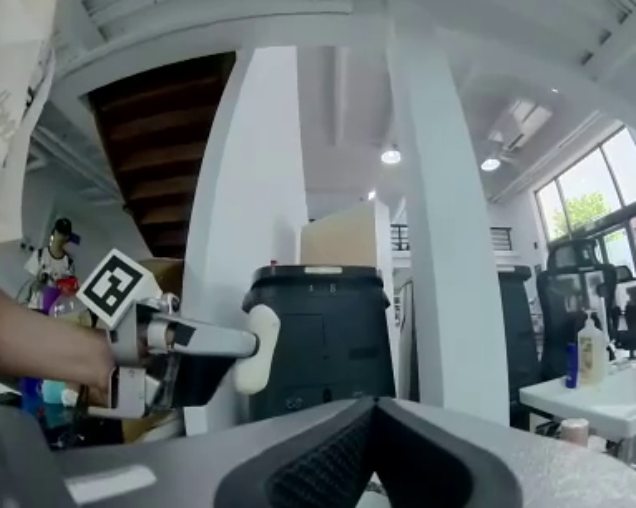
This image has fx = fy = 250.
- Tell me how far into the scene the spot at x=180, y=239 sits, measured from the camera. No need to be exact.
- 247 centimeters
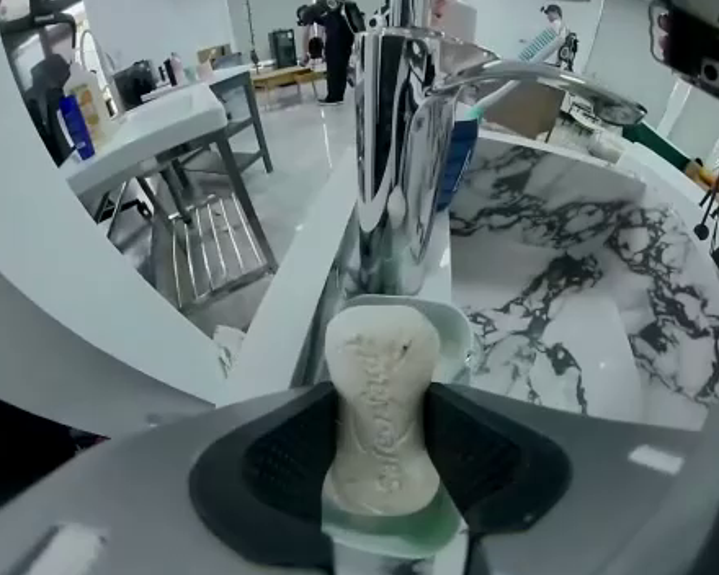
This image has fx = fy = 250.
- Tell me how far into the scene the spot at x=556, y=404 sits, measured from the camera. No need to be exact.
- 22 centimeters
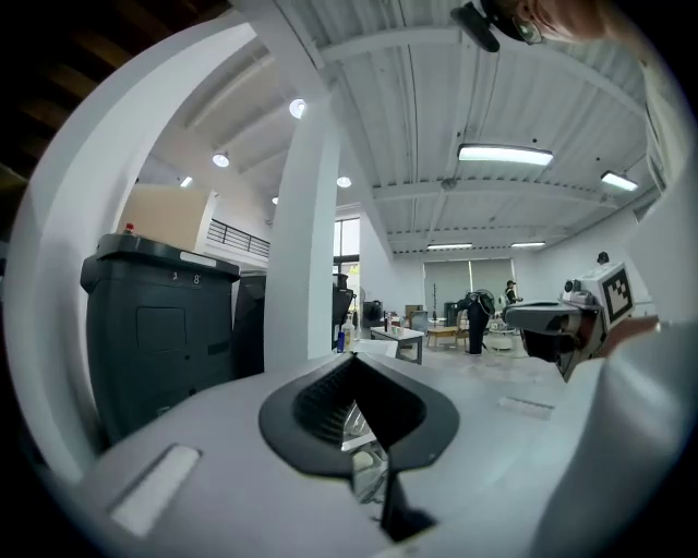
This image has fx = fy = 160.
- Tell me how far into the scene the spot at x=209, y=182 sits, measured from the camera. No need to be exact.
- 401 centimeters
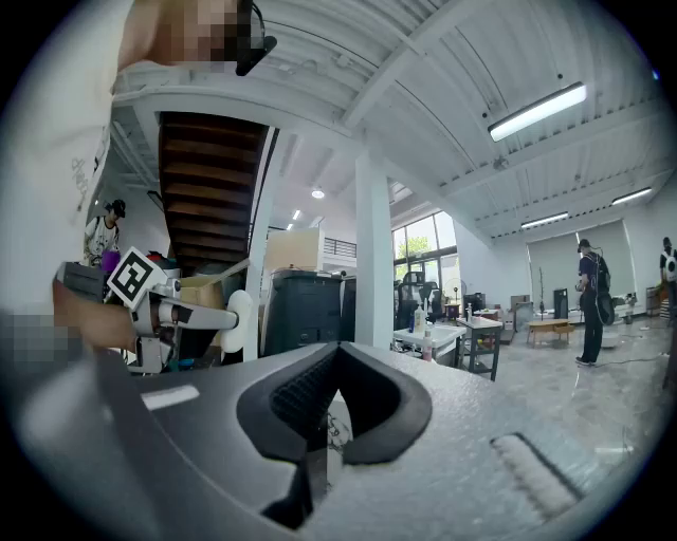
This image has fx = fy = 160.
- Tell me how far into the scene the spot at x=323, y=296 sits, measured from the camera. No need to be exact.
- 122 centimeters
